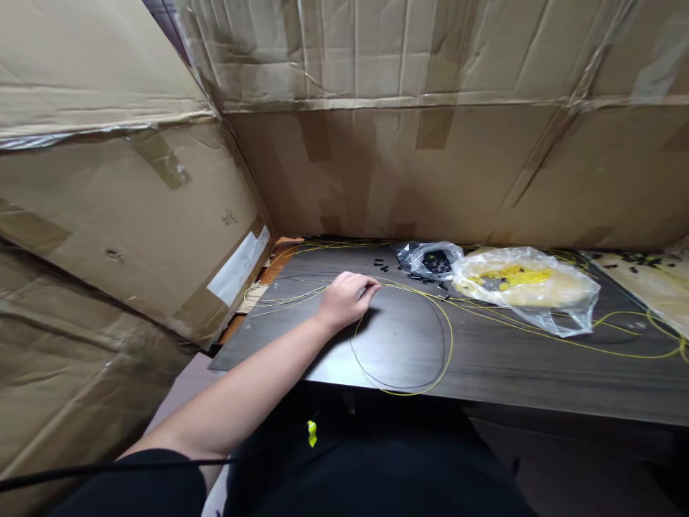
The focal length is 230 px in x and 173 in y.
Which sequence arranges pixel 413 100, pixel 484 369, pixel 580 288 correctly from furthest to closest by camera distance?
pixel 580 288 > pixel 413 100 > pixel 484 369

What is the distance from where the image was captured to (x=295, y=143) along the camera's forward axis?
482 mm

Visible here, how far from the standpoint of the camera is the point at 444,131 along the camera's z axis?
0.397 metres

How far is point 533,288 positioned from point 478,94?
45.7cm

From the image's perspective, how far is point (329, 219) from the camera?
66.1 cm

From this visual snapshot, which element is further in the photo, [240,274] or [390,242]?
[390,242]

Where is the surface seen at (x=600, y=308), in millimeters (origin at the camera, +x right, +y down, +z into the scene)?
(545, 142, 445)

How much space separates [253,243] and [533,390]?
61.2 centimetres

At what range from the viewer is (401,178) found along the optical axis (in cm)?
49.8

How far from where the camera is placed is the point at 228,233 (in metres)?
0.458

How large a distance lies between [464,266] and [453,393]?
1.057 ft

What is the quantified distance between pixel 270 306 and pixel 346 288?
195 millimetres

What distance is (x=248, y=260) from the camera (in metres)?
0.536

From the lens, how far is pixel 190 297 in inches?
14.73

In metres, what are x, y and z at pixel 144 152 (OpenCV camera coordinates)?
(-0.247, -0.174, 0.297)

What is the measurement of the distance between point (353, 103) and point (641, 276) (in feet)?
2.519

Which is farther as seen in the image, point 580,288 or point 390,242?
point 390,242

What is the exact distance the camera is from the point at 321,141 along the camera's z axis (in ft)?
1.533

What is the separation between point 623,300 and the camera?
17.05 inches

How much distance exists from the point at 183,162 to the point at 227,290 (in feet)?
0.964

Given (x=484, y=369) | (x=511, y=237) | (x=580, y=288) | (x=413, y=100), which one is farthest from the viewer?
(x=511, y=237)

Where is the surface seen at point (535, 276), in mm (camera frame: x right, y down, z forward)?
(432, 52, 483)
